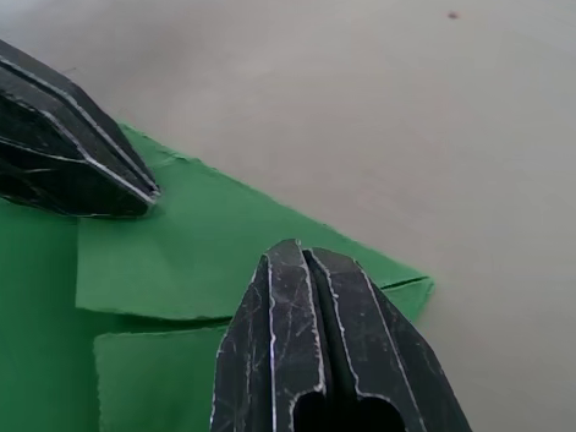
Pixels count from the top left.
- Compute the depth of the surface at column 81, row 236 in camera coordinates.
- Approx. 11.2 centimetres
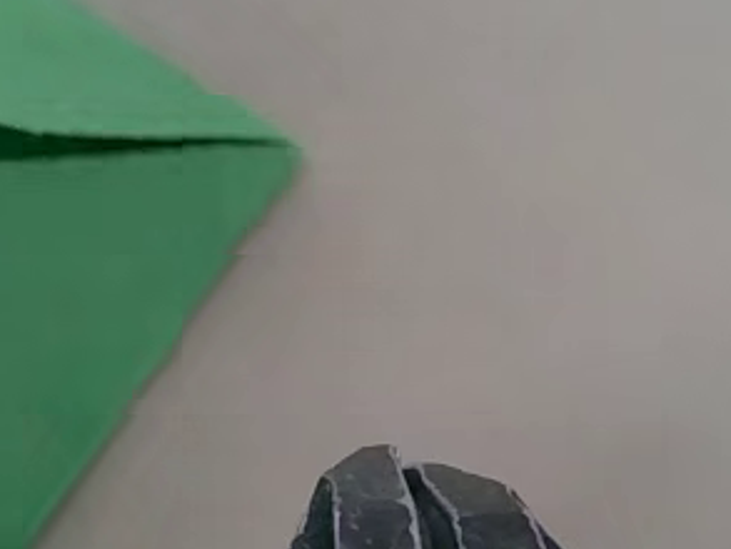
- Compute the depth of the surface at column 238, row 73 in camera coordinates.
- Approx. 16.1 centimetres
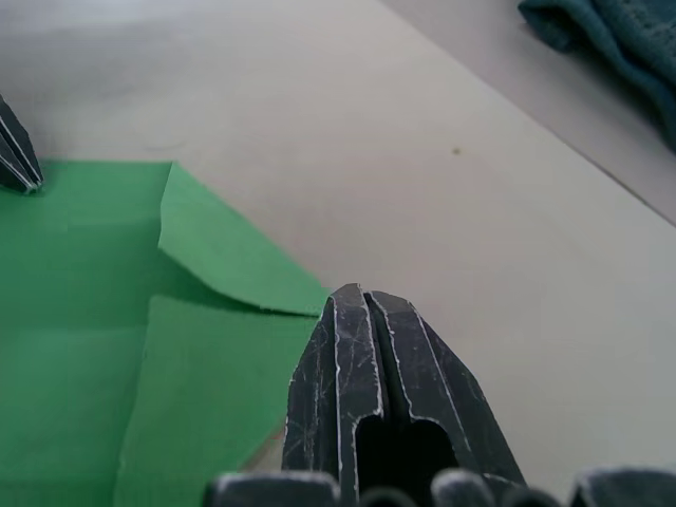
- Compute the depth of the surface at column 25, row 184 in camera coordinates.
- Approx. 15.8 centimetres
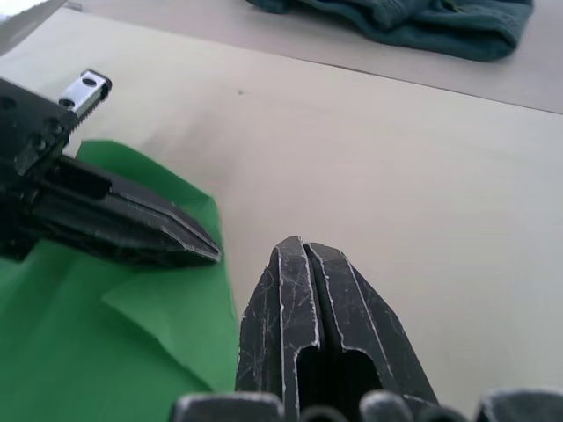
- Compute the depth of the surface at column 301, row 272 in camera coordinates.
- Approx. 7.3 centimetres
